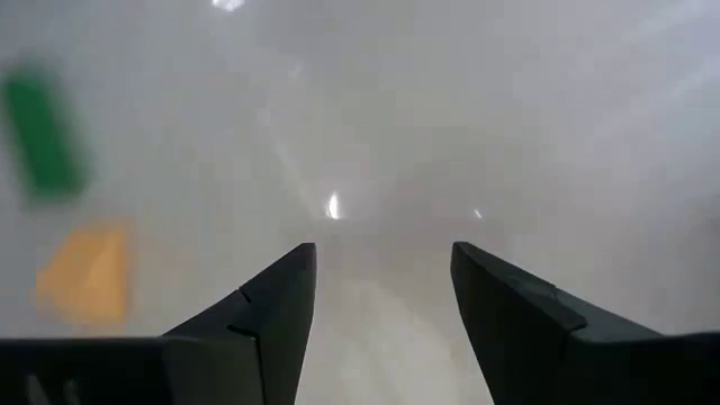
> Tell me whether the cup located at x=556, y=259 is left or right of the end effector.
I don't see any cup in this image.
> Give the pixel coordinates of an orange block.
x=91, y=270
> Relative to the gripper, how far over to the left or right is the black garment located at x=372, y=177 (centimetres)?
I don't see the black garment anywhere in the frame.
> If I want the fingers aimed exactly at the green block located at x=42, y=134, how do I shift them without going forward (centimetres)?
left 20.9 centimetres and up 1.4 centimetres
